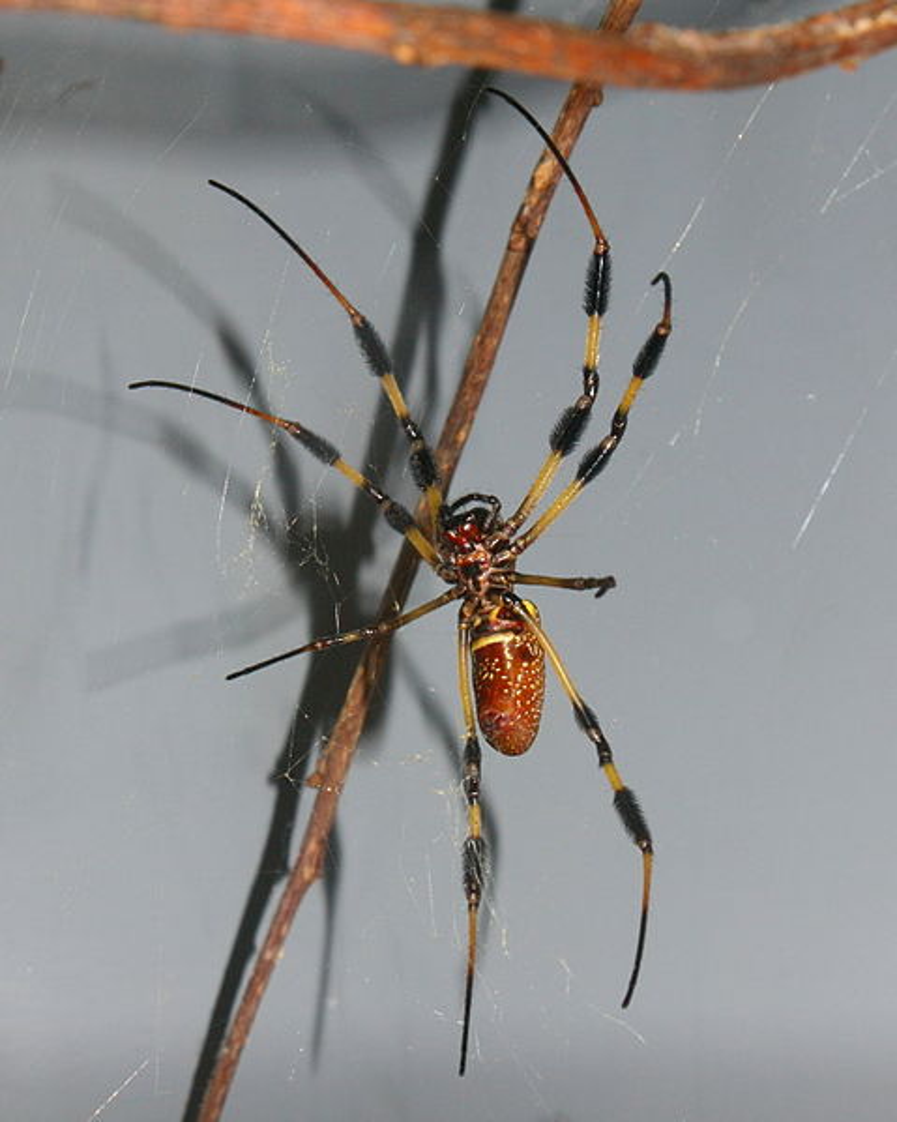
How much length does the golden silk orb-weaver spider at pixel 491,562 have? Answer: 4.5in
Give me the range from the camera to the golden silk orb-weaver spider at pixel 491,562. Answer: 8.7in
